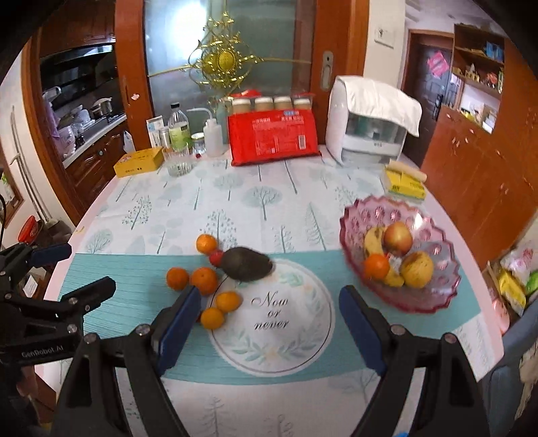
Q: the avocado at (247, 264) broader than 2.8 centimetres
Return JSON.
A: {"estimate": true}
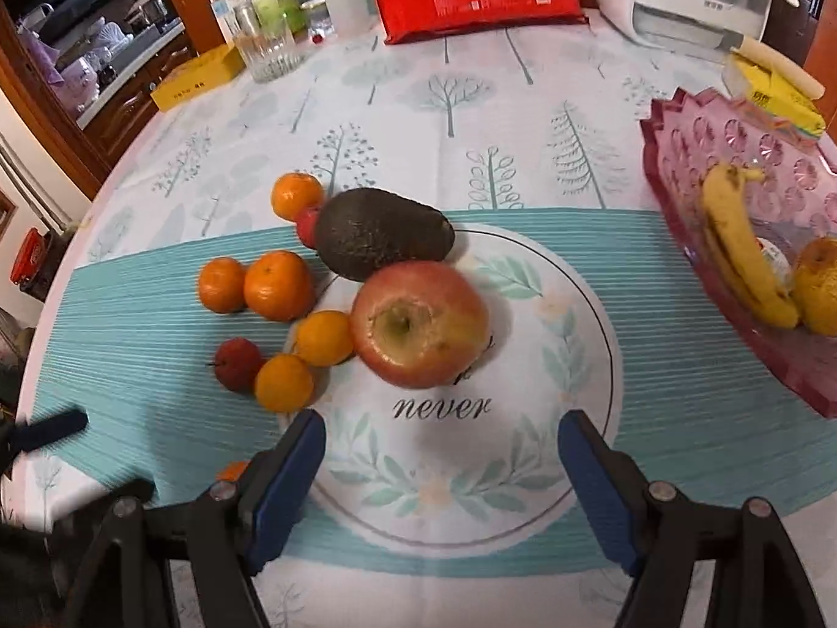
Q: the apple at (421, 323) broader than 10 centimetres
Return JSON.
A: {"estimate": false}
